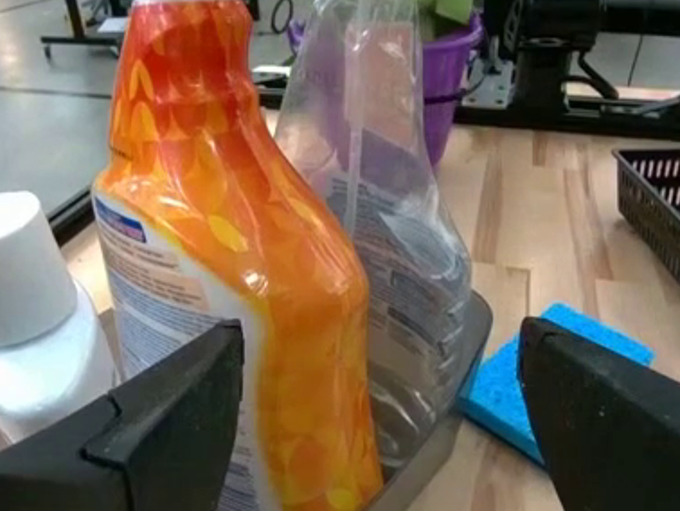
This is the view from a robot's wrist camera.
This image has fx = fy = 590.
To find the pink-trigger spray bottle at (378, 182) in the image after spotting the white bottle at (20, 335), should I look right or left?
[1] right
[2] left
1
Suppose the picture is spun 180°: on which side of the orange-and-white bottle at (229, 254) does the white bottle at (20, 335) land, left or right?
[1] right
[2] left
1
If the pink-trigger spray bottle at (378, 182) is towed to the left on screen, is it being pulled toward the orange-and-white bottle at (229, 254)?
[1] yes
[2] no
1
